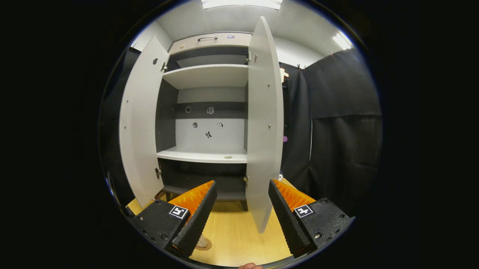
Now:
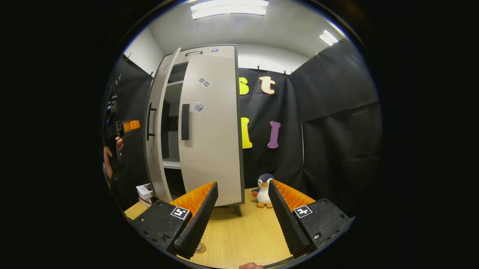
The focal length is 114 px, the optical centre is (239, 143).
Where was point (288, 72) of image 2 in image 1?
[302, 67]
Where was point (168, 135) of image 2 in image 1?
[176, 123]
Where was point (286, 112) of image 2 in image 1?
[297, 107]
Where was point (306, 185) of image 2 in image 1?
[309, 183]
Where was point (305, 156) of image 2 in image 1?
[312, 153]
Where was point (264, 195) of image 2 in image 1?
hidden
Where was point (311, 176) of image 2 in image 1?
[315, 174]
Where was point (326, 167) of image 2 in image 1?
[330, 166]
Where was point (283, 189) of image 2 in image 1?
on the gripper
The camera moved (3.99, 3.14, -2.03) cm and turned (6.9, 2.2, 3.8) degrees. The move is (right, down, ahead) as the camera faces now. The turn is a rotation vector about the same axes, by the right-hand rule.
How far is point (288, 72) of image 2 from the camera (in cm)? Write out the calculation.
Match in image 1: (302, 67)
Lens distortion: too large to triangulate
Estimated depth ≈ 99.7 cm
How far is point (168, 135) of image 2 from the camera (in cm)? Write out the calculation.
Match in image 1: (176, 123)
Lens distortion: too large to triangulate
Estimated depth ≈ 72.7 cm
